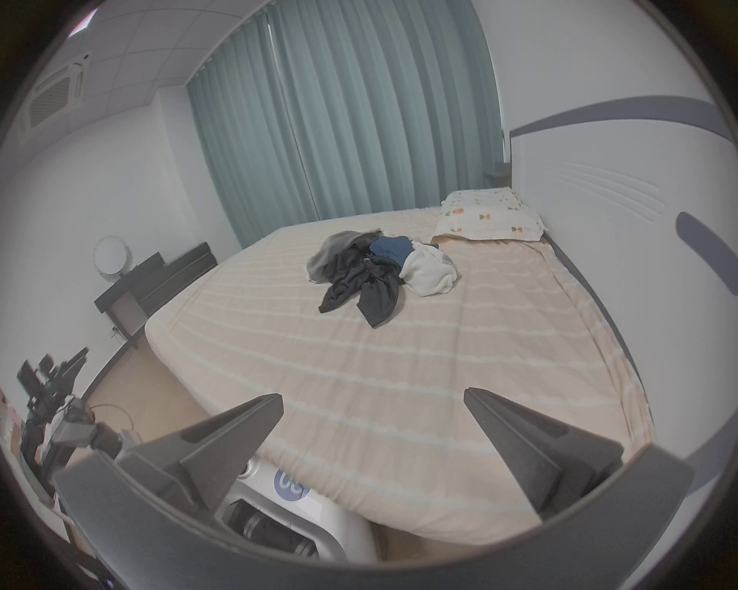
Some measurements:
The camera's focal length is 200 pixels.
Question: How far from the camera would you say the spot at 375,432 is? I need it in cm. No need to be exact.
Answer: I'd say 26cm.

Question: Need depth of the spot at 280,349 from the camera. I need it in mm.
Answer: I'd say 455mm.

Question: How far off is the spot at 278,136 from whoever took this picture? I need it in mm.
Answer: It's 1523mm away.

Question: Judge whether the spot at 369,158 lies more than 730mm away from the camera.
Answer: Yes.

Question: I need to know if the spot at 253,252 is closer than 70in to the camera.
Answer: Yes.

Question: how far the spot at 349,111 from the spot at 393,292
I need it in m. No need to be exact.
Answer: ~1.65m

